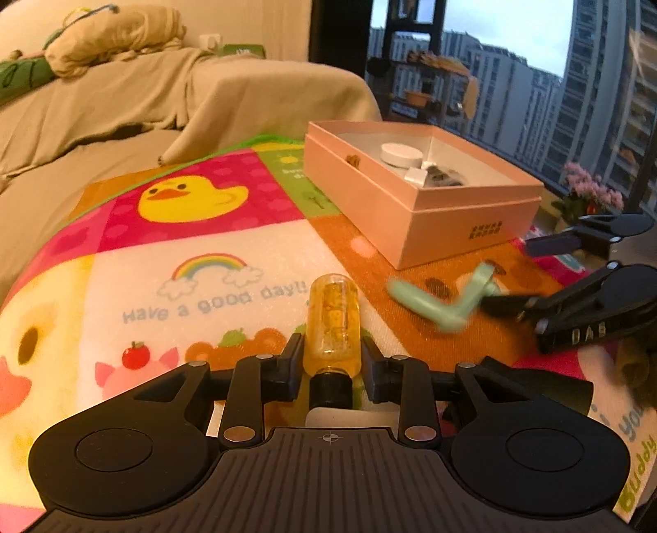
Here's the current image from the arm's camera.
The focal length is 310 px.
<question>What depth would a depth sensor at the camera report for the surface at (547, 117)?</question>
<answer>169.0cm.</answer>
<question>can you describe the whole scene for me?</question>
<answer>a black gripper is holding a small bottle of yellow liquid over a bright, cartoon-patterned cloth. an open pink box with a few small items inside sits further back, with a second black gripper to the right. behind them are a beige-covered piece of furniture and a window looking out on tall buildings.</answer>
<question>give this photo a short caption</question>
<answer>gripper holding a small yellow bottle</answer>
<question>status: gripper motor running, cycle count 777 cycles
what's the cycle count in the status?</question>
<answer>the cycle count is 777 cycles.</answer>
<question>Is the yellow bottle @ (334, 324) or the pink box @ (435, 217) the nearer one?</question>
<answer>The yellow bottle.</answer>
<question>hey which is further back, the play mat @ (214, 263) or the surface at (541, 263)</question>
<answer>The surface at (541, 263).</answer>
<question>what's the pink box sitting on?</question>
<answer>a colorful cartoon-print cloth or mat</answer>
